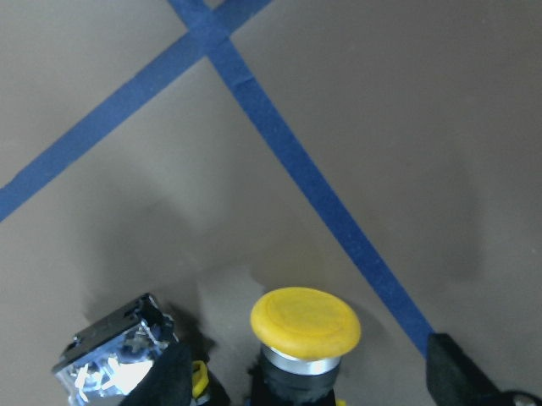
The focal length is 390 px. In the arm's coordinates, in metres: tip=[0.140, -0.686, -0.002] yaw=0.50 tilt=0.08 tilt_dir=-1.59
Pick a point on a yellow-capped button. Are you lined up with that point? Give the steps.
Yellow-capped button: at (306, 321)
Where the gripper would land: (303, 345)
Gap right in the picture: about 0.000 m
Gap up in the picture: about 0.021 m
Picture right, in the arm's axes = (cos(yaw), sin(yaw)) = (cos(0.50), sin(0.50)) = (0.878, 0.479)
Picture up, in the arm's axes = (-sin(yaw), cos(yaw)) = (-0.479, 0.878)
Move = gap right * picture right + gap up * picture up = 0.000 * (0.878, 0.479) + 0.021 * (-0.479, 0.878) = (-0.010, 0.018) m
Target = tip + move = (0.140, -0.686) + (-0.010, 0.018) = (0.130, -0.668) m
Distance to move = sqrt((-0.010)^2 + 0.018^2) = 0.021 m
Lined up (within 0.02 m)? 0.021 >= 0.02, so no
